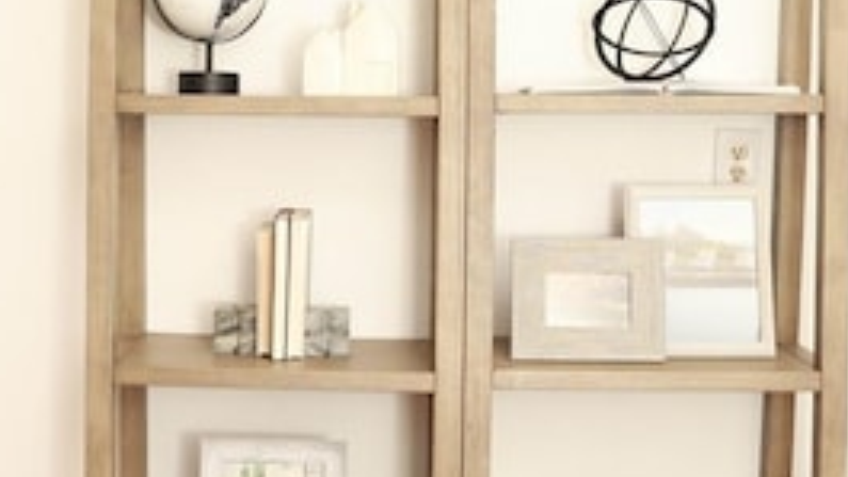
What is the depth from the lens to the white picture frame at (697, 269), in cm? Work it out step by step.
Edges: (696, 184), (696, 357)
Physical size parallel to the image plane ≈ 29.3 cm
Size in the image = 357 - 184 = 173 px
Focal length ≈ 1450 px
Distance from the camera = focal length * physical size / size in the image = 1450 * 29.3 / 173 = 245.6 cm
